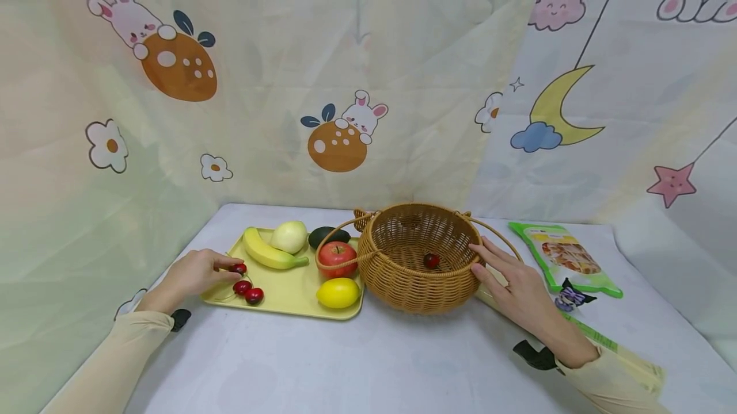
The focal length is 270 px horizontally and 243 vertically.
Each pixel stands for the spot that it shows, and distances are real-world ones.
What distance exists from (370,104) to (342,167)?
0.568 ft

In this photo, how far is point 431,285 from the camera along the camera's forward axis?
401mm

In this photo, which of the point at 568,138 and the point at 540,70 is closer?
the point at 540,70

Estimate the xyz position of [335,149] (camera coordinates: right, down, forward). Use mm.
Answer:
(-71, -144, 607)

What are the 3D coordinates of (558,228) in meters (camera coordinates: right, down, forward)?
(0.476, 0.061, 0.667)

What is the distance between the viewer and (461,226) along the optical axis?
1.767ft

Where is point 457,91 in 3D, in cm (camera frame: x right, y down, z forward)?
(17.5, -24.8, 52.0)

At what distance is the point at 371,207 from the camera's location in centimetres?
73.4

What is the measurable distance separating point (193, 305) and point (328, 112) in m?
0.486

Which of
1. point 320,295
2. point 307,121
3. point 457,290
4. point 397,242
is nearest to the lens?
point 457,290

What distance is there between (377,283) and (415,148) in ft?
1.111

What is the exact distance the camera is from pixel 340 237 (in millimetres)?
596

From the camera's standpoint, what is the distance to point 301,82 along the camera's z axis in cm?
51.7

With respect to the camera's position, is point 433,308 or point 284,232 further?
point 284,232

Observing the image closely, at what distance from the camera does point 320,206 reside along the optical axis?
75.2 centimetres

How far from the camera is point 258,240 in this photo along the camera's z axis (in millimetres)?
594

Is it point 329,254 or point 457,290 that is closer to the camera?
point 457,290

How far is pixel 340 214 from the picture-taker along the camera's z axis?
2.522 feet

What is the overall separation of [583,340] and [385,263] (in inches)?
10.73

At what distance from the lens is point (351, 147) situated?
1.974 feet

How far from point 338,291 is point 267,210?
0.388 m

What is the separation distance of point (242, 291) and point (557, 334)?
49.5 centimetres

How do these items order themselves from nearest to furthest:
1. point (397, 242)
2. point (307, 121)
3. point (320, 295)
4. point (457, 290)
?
point (457, 290), point (320, 295), point (307, 121), point (397, 242)
